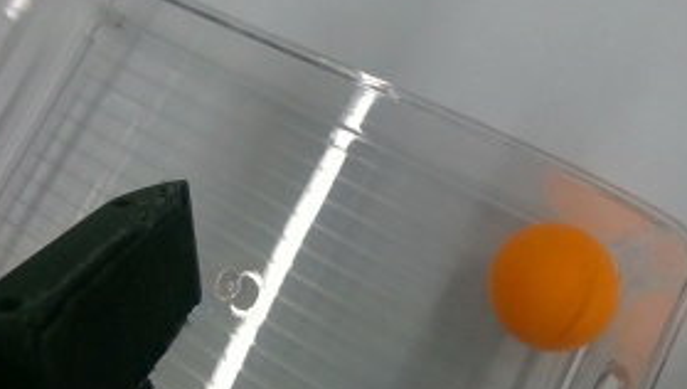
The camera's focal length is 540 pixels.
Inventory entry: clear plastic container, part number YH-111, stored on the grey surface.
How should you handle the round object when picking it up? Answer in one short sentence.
Close the gripper gently around its middle so it doesn't roll away or get squashed.
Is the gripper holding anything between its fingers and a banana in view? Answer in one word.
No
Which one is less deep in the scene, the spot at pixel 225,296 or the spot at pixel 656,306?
spot at pixel 656,306
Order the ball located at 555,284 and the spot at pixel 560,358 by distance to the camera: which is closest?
ball located at 555,284
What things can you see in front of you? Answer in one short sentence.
I can see an orange ball, a clear plastic container on a grey surface, and a dark gripper finger.
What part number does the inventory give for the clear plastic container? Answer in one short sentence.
The inventory gives its part number as YH-111.
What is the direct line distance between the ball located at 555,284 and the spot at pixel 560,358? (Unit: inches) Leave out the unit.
2.0
